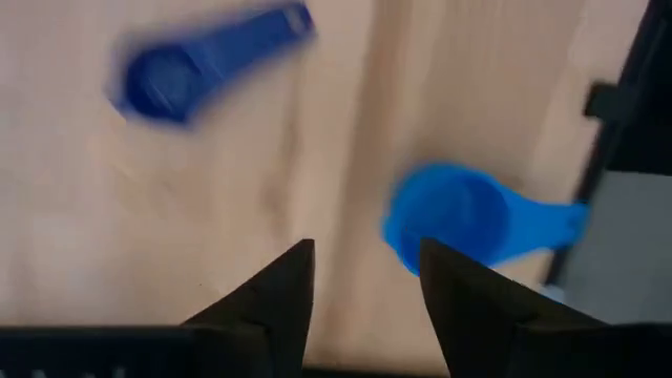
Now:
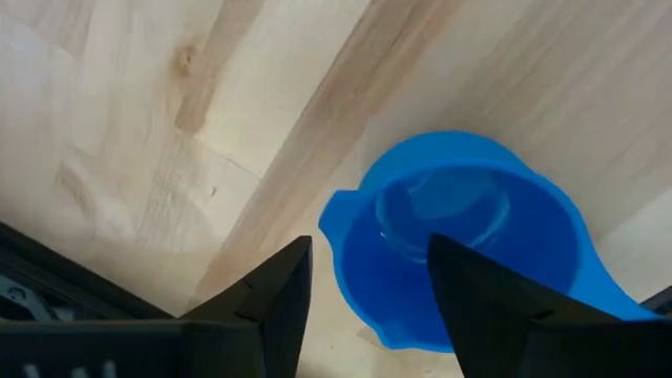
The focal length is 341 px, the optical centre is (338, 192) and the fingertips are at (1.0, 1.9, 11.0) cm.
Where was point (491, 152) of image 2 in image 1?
[448, 171]
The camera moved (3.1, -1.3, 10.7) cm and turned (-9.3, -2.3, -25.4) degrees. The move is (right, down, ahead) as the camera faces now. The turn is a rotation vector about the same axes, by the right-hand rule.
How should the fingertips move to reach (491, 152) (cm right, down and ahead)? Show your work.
Same point in image 1: (448, 171)
Lens distortion: too large to triangulate
Depth: about 10.3 cm
Right of the camera = (x - centre x) * depth / focal length = (491 - 338) * 10.3 / 341 = 4.6 cm
Down from the camera = (y - centre y) * depth / focal length = (152 - 192) * 10.3 / 341 = -1.2 cm
From the fingertips = (right, down, depth) - fingertips = (4.6, -1.2, 10.3) - (1.0, 1.9, 11.0) = (3.6, -3.1, -0.7) cm
Is that point where the fingertips would close? no
